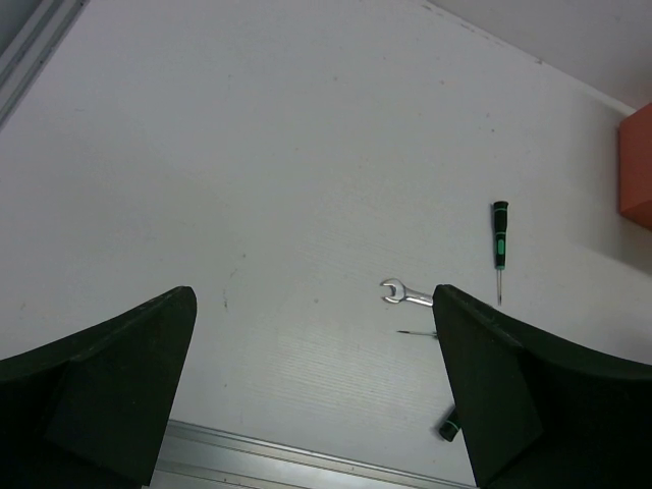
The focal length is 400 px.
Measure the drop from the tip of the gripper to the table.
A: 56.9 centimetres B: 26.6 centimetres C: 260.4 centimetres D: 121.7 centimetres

B

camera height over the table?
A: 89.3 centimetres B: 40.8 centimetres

B

